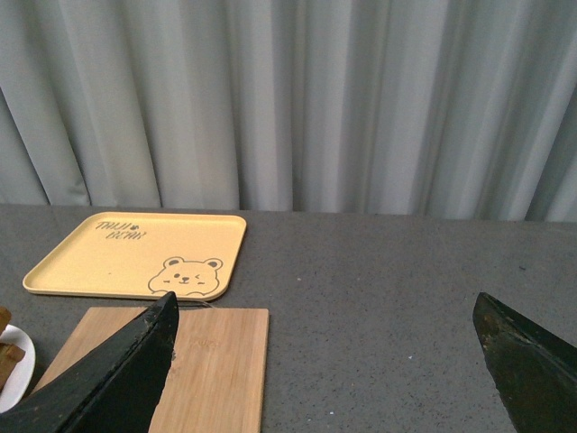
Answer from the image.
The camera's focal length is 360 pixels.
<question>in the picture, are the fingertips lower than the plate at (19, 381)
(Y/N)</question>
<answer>N</answer>
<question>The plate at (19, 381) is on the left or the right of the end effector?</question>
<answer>Left</answer>
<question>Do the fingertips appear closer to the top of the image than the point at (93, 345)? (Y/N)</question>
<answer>Y</answer>
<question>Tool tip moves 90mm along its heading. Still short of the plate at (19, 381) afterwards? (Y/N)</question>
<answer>Y</answer>
